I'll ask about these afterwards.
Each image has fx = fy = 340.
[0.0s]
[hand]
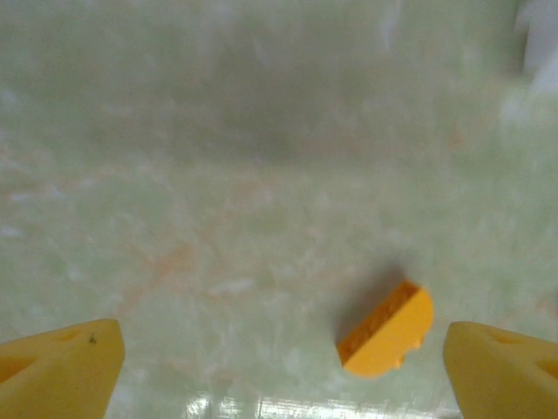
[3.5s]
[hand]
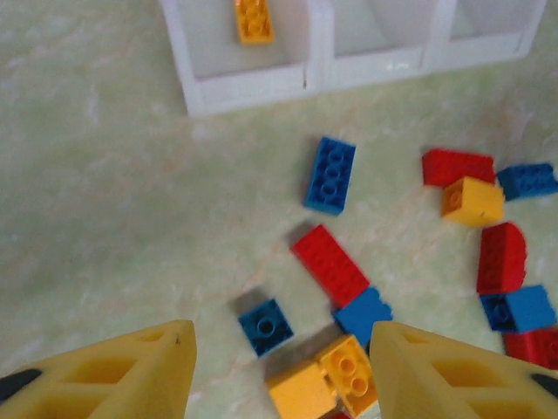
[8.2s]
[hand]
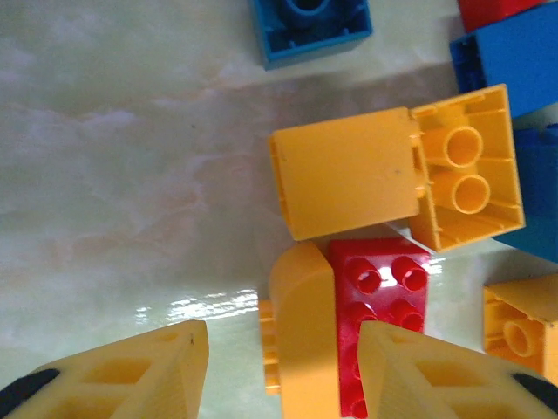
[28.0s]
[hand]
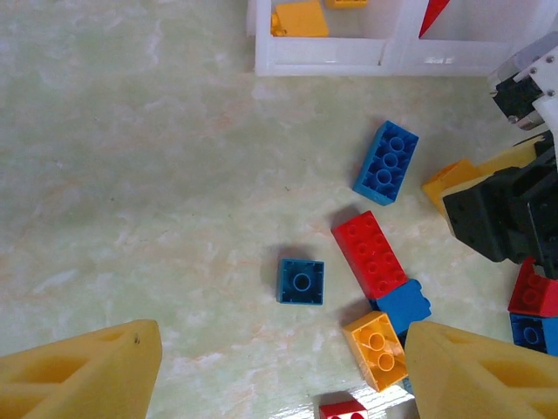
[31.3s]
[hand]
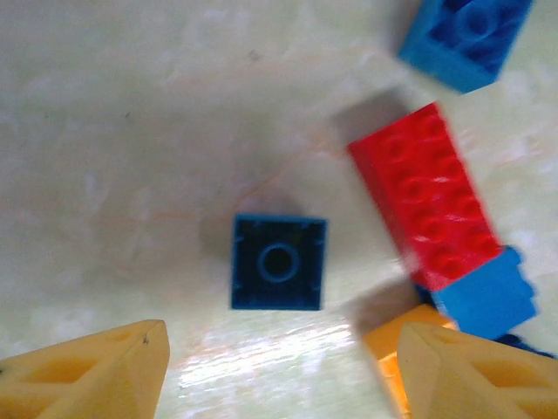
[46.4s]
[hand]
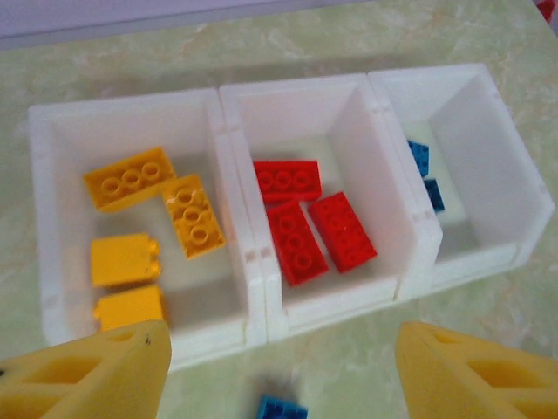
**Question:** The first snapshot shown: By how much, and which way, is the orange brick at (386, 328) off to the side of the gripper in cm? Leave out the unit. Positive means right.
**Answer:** +5.8

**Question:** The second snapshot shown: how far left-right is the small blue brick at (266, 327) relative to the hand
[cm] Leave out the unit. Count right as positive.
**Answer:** -1.3

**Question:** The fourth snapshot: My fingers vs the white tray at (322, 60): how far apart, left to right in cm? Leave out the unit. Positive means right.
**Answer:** +3.0

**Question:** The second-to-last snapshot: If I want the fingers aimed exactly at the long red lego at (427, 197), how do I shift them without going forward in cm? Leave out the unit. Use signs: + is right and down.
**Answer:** [+5.2, -1.5]

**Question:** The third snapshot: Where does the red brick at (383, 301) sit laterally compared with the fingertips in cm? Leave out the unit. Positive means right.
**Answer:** +3.6

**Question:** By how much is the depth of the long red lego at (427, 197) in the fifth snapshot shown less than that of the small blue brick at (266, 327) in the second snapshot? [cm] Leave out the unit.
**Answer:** 13.5

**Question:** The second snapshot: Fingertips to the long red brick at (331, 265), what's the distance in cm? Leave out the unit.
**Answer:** 18.7

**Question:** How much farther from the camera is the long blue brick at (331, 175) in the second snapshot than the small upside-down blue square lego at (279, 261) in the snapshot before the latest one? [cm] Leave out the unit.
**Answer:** 18.2

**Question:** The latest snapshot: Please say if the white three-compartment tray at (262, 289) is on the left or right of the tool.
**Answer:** left

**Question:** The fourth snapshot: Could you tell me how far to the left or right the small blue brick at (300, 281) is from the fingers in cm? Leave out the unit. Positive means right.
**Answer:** +1.3

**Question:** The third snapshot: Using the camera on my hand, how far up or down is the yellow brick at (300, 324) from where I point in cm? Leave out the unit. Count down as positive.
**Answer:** +1.2

